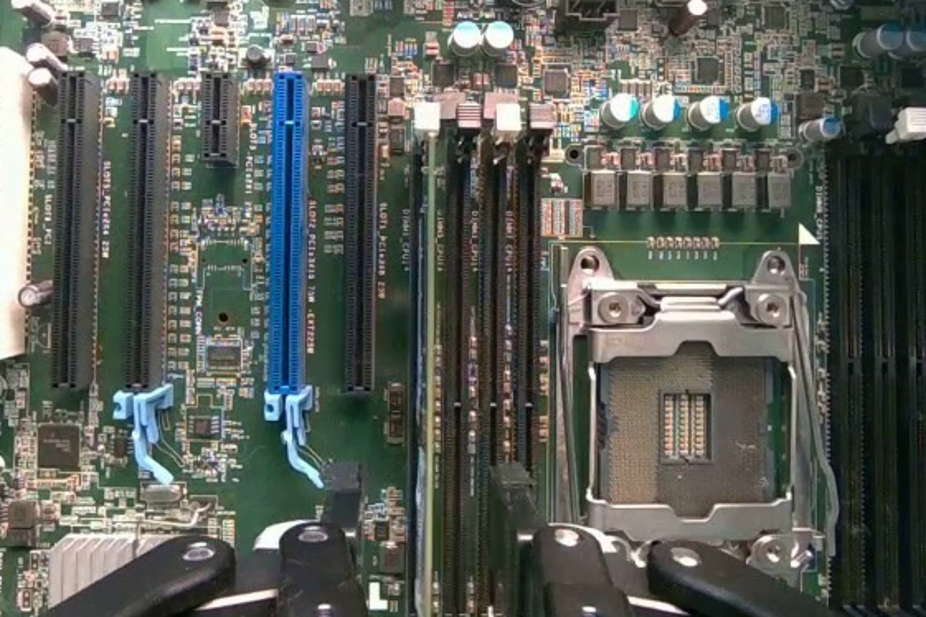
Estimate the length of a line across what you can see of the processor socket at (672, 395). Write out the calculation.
True size ≈ 6.1 cm
Edge pixels: (592, 400), (795, 389)
Size in the image = √((795 - 592)² + (400 - 389)²) = 203 px
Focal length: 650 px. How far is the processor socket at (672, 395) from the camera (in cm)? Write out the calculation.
Distance from the camera = focal length · true size / size in the image = 650 · 6.1 / 203 = 19.5 cm
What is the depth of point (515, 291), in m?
0.191
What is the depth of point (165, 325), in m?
0.190
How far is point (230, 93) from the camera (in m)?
0.185
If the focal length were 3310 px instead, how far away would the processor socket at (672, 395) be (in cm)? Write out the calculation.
Distance from the camera = focal length · true size / size in the image = 3310 · 6.1 / 203 = 99.5 cm
